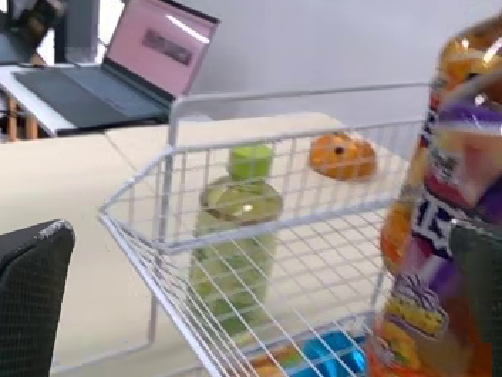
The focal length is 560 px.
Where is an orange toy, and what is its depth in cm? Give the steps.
Location: (340, 155)
Endpoints: (310, 156), (374, 156)
Apparent size = 374 - 310 = 64 px
Real size ≈ 7.9 cm
Distance = focal length · real size / apparent size = 560 · 7.9 / 64 = 69.1 cm
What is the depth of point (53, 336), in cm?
9.1
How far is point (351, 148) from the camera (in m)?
0.692
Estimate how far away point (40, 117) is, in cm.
107.1
